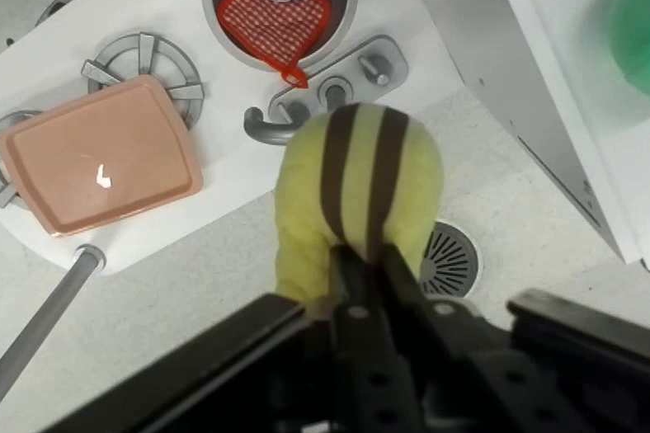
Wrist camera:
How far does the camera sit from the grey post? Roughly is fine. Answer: 61 centimetres.
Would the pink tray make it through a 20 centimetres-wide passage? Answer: Yep.
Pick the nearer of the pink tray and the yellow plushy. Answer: The yellow plushy.
